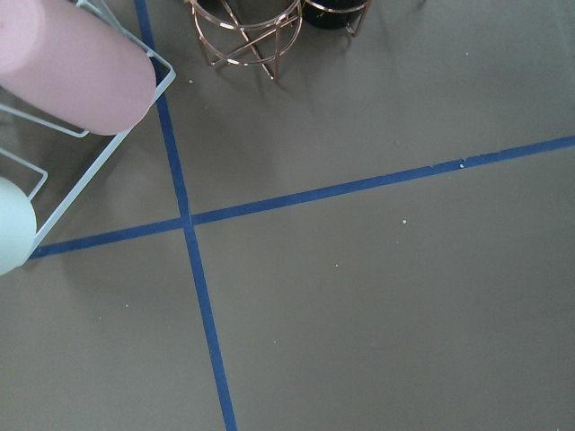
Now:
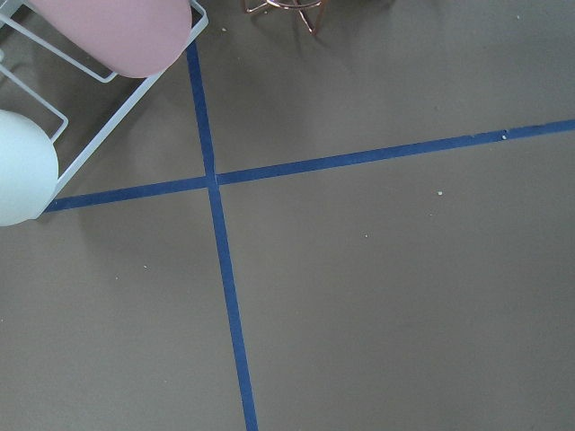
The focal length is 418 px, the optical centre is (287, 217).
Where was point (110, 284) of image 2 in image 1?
[93, 325]
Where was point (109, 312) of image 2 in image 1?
[93, 351]
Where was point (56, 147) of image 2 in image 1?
[35, 200]
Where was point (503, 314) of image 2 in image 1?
[471, 334]
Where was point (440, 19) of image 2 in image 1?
[394, 59]
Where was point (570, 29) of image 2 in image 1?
[516, 61]
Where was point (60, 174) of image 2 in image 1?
[43, 223]
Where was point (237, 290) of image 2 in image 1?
[215, 324]
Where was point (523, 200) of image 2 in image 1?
[483, 224]
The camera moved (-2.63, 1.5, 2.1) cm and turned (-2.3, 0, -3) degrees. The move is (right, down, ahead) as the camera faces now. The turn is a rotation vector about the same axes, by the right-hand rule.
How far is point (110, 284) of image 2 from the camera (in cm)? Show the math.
In image 1: (93, 325)
Lens distortion: small
Without the rotation = (93, 325) rotated by (2.3, 0, 3) degrees = (90, 297)
Disparity in x = 90 - 110 = -20 px
Pixels from centre = 90 - 287 = -197 px
Depth = (focal length * move right - pixels from centre * move ahead) / disparity = (418 * (-2.63) - (-197) * 2.1) / (-20) = (-1099.34 - (-413.7)) / (-20) = -685.64 / (-20) = 34.3 cm
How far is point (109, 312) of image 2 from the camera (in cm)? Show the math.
In image 1: (93, 351)
Lens distortion: small
Without the rotation = (93, 351) rotated by (2.3, 0, 3) degrees = (89, 323)
Disparity in x = 89 - 109 = -20 px
Pixels from centre = 89 - 287 = -198 px
Depth = (focal length * move right - pixels from centre * move ahead) / disparity = (418 * (-2.63) - (-198) * 2.1) / (-20) = (-1099.34 - (-415.8)) / (-20) = -683.54 / (-20) = 34.2 cm
